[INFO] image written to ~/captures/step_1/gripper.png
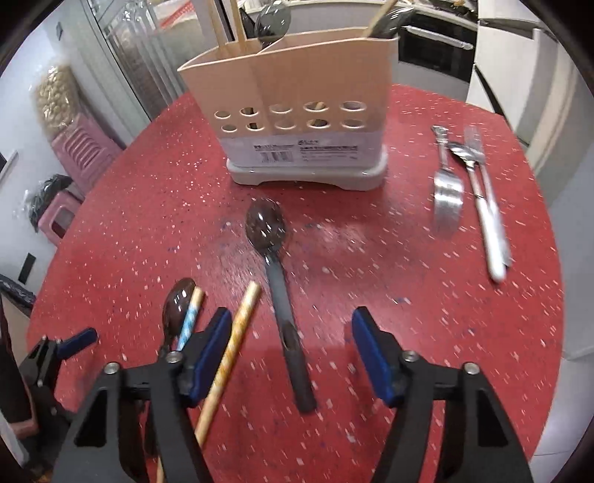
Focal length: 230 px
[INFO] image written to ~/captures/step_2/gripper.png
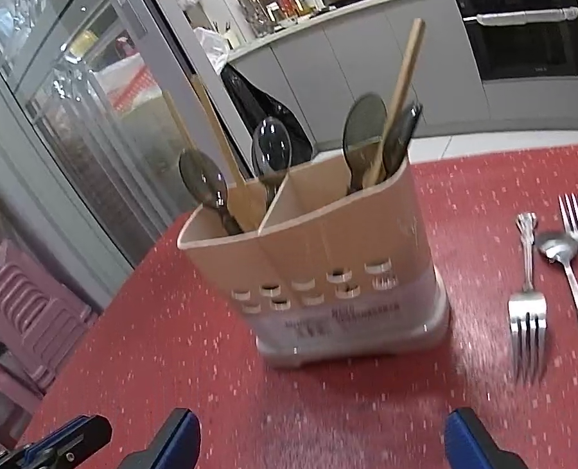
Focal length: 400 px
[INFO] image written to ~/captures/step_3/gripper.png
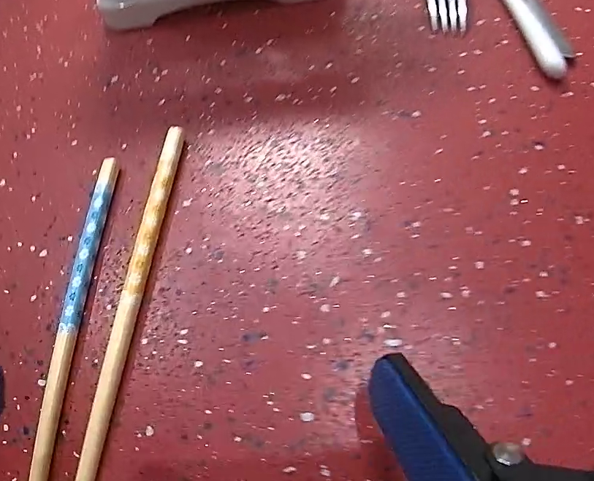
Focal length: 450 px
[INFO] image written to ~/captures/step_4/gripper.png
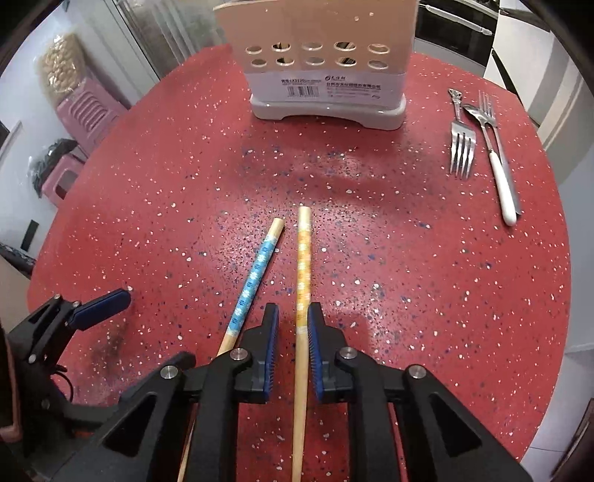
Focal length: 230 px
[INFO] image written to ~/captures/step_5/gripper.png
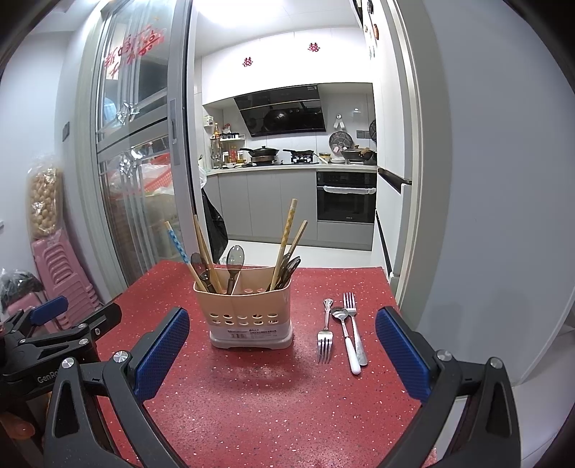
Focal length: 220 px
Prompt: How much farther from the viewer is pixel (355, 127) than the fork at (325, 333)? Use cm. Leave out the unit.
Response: 163.9

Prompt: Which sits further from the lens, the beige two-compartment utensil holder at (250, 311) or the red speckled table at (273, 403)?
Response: beige two-compartment utensil holder

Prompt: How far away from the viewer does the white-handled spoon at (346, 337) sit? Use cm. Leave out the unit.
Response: 37.6

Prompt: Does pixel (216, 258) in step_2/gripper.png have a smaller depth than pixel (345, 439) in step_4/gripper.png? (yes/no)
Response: no

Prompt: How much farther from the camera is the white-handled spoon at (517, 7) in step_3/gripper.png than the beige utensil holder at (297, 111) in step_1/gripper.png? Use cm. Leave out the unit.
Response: 7.3

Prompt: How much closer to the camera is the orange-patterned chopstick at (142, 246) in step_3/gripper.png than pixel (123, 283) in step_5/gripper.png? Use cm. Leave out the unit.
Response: 87.8

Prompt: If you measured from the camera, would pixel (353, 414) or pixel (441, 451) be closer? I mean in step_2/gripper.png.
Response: pixel (441, 451)

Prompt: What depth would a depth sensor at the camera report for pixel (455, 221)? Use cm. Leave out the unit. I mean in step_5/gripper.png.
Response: 36.0

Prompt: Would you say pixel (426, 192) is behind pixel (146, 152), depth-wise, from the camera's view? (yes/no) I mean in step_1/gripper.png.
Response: no

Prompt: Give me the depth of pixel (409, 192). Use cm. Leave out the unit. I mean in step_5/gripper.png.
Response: 50.7

